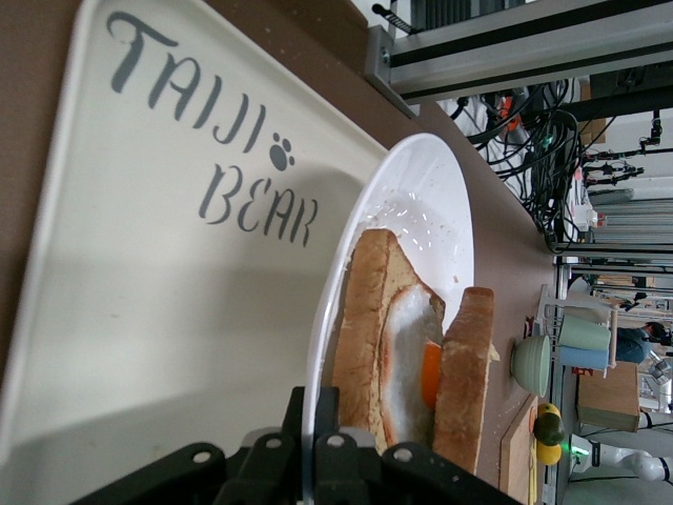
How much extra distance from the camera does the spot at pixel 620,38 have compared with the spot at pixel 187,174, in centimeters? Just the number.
6
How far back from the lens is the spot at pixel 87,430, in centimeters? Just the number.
15
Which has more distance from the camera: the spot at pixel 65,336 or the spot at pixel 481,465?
spot at pixel 481,465
